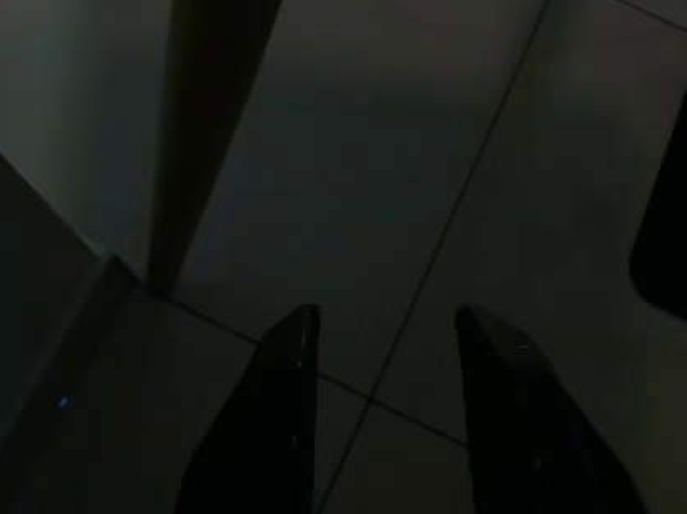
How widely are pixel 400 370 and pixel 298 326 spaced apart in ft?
1.944

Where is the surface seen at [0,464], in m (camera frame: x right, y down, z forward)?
(-0.289, 0.176, 0.552)

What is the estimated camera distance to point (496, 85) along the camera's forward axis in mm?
785

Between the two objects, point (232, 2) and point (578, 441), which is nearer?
point (578, 441)

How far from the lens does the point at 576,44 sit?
808mm

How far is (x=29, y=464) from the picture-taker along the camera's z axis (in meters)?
0.607

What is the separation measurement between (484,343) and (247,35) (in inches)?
9.68

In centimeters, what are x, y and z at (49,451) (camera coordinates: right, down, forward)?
(-28.0, 18.5, 62.2)

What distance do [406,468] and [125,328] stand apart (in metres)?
0.315

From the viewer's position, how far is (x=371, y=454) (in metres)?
0.661

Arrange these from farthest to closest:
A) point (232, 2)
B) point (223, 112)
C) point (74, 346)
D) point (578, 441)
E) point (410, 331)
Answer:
point (410, 331) > point (74, 346) > point (223, 112) > point (232, 2) > point (578, 441)

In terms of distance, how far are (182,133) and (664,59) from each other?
2.230 feet

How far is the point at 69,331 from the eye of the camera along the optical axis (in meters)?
0.566

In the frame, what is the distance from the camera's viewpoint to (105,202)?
698 millimetres

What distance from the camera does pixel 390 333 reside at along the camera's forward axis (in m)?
0.693

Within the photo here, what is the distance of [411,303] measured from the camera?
0.704 meters

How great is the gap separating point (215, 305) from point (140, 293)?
77 millimetres

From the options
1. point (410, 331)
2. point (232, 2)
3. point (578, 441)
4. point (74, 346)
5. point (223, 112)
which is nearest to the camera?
point (578, 441)

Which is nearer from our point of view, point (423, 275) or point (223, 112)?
point (223, 112)

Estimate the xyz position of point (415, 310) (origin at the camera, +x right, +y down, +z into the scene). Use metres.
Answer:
(0.076, 0.057, 0.702)

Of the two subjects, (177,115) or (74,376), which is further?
(74,376)

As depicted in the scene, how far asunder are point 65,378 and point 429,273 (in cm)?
37.8

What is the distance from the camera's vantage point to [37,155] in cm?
71.3
